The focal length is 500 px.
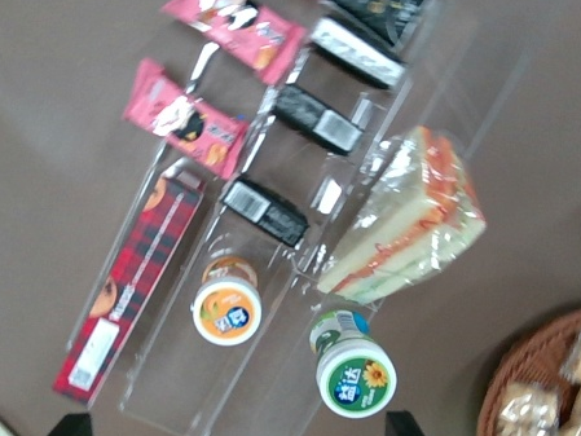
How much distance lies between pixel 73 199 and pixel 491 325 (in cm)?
50.5

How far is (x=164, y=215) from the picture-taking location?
0.43 m

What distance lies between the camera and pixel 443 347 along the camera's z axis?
0.60 meters

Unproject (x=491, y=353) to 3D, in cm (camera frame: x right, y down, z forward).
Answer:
(24.5, 16.7, 60.7)

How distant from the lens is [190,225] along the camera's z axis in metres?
0.53

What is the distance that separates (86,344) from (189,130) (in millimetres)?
222

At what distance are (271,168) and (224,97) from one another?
0.09m

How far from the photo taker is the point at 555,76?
0.55m

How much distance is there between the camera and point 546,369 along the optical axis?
594 mm

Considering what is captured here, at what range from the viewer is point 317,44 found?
0.39 meters

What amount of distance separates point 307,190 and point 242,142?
9.9cm

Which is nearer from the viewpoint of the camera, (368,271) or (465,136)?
(368,271)

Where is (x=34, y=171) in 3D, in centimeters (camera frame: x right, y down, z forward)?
(-27.5, -5.0, 52.7)

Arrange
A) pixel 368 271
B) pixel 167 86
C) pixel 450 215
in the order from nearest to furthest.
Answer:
pixel 450 215
pixel 368 271
pixel 167 86

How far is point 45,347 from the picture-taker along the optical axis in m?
0.57

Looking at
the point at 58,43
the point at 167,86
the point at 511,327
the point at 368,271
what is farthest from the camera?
the point at 511,327

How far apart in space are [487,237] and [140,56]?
428mm

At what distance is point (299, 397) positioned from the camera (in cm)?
59.5

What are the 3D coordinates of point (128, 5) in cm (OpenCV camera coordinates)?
(-16.2, -21.2, 50.4)

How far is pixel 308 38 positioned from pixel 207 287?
0.21 m

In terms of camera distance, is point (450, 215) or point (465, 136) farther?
point (465, 136)

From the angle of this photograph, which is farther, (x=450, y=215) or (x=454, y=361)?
(x=454, y=361)

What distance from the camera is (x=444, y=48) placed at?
536 mm
